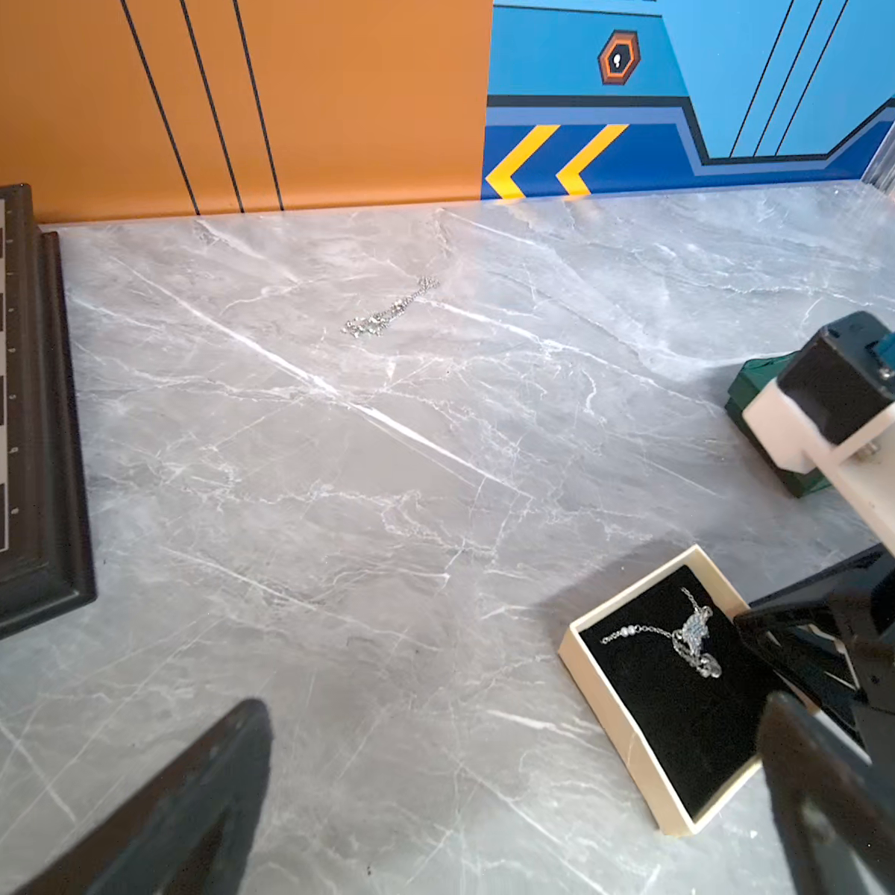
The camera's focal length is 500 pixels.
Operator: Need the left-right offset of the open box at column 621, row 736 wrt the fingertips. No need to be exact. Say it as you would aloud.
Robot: right: five centimetres
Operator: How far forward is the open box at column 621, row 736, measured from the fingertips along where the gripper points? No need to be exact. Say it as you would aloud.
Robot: eight centimetres
